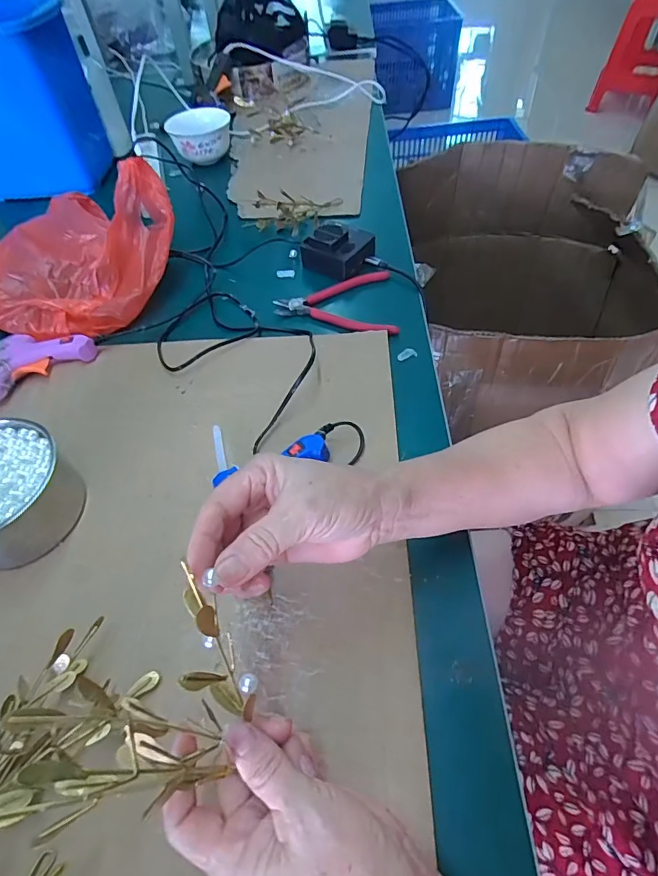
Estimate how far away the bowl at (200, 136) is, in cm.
84.0
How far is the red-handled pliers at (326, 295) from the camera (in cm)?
55.7
